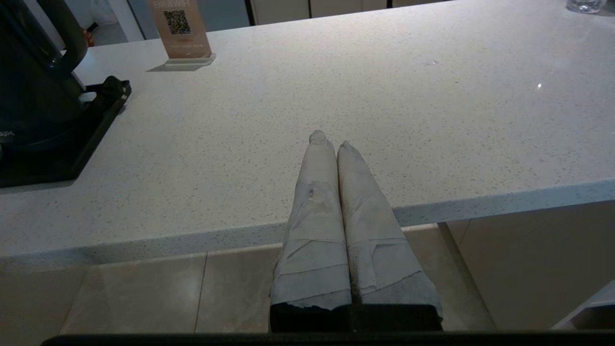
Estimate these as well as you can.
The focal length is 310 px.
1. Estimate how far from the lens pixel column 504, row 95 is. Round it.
42 centimetres.
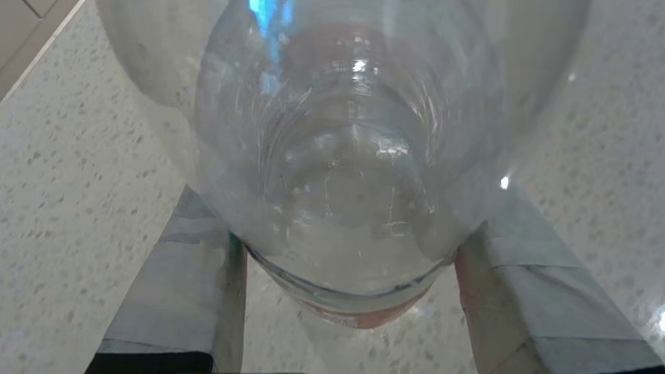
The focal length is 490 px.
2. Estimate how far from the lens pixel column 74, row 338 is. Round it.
19 centimetres.
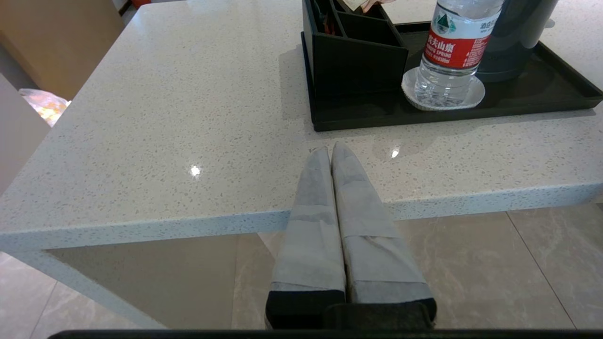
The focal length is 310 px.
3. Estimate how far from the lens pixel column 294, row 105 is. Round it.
42 centimetres.
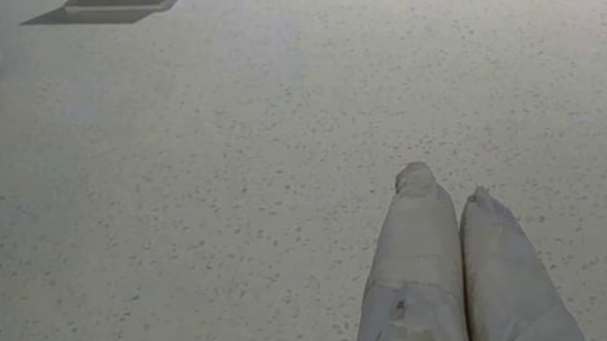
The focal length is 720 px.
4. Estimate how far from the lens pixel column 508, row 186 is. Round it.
37 centimetres.
